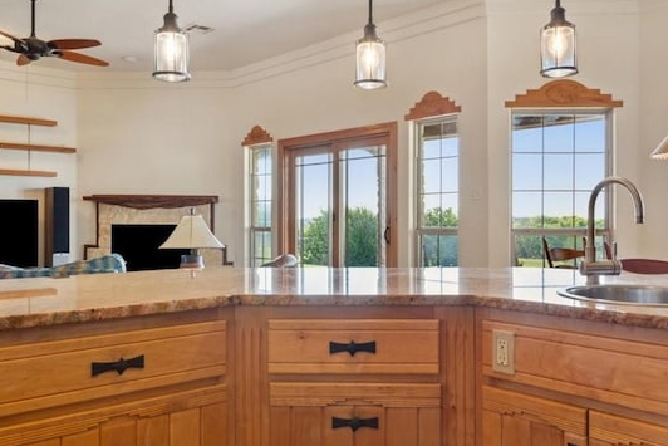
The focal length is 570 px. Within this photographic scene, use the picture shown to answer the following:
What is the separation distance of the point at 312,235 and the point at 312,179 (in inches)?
24.3

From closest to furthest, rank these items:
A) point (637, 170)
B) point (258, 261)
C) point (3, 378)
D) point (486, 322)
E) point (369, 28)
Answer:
point (3, 378) → point (486, 322) → point (369, 28) → point (637, 170) → point (258, 261)

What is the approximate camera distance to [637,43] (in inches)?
170

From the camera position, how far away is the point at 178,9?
16.4ft

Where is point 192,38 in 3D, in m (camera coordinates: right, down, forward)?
(-1.41, -1.84, 5.76)

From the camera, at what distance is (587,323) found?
1383 millimetres

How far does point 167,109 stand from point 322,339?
6.07 meters

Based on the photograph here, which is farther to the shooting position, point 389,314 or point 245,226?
point 245,226

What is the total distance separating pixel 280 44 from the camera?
598 cm

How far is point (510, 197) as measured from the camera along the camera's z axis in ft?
14.9

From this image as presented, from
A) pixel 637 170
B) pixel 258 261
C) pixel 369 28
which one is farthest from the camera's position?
pixel 258 261

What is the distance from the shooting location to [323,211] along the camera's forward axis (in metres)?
6.16

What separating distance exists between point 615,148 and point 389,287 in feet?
11.1

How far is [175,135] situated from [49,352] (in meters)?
6.02

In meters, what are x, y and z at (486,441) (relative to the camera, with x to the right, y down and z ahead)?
(0.43, 0.62, 1.59)

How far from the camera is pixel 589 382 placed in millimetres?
1375

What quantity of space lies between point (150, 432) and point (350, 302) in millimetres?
636

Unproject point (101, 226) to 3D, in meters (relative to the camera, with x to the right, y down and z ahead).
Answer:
(-2.79, 0.05, 6.97)

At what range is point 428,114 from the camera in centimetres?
495

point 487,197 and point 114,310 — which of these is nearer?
point 114,310

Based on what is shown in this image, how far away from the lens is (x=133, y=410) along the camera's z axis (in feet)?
4.93

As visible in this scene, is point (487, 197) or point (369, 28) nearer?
point (369, 28)

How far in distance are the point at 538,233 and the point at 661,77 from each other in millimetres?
1480
